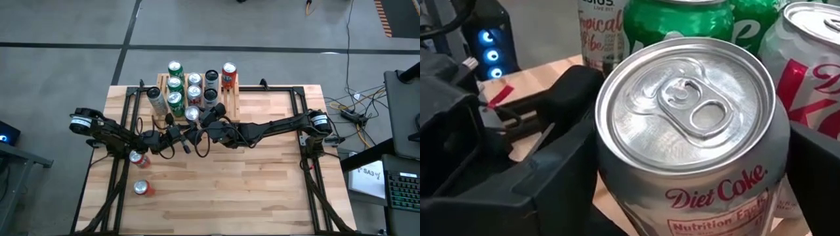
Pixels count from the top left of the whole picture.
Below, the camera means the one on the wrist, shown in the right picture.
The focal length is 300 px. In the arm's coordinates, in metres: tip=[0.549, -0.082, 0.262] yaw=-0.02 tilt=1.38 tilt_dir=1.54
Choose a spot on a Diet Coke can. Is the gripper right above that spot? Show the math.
Diet Coke can: pixel (689, 122)
Going straight down, the gripper lands at: (699, 137)
Offset right in the picture: about -0.006 m
Offset up in the picture: about -0.014 m, ignoring height (the point only appears above the landing spot because of the viewpoint)
Picture right, in the arm's axes = (cos(yaw), sin(yaw)) = (cos(-0.02), sin(-0.02)) = (1.000, -0.020)
Picture up, in the arm's axes = (-sin(yaw), cos(yaw)) = (0.020, 1.000)
Move = offset right * picture right + offset up * picture up = -0.006 * (1.000, -0.020) + (-0.014) * (0.020, 1.000) = (-0.006, -0.014) m
Target = tip + move = (0.549, -0.082) + (-0.006, -0.014) = (0.543, -0.096) m
Distance to move = sqrt((-0.006)^2 + (-0.014)^2) = 0.015 m
Lined up (within 0.02 m)? 0.015 < 0.02, so yes
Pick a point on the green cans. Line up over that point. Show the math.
Green cans: pixel (678, 4)
Going straight down, the gripper lands at: (699, 137)
Offset right in the picture: about -0.008 m
Offset up in the picture: about 0.070 m
Picture right, in the arm's axes = (cos(yaw), sin(yaw)) = (cos(-0.02), sin(-0.02)) = (1.000, -0.020)
Picture up, in the arm's axes = (-sin(yaw), cos(yaw)) = (0.020, 1.000)
Move = offset right * picture right + offset up * picture up = -0.008 * (1.000, -0.020) + 0.070 * (0.020, 1.000) = (-0.007, 0.070) m
Target = tip + move = (0.549, -0.082) + (-0.007, 0.070) = (0.542, -0.012) m
Distance to move = sqrt((-0.007)^2 + 0.070^2) = 0.070 m
Lined up before moving (within 0.02 m)? 0.070 >= 0.02, so no
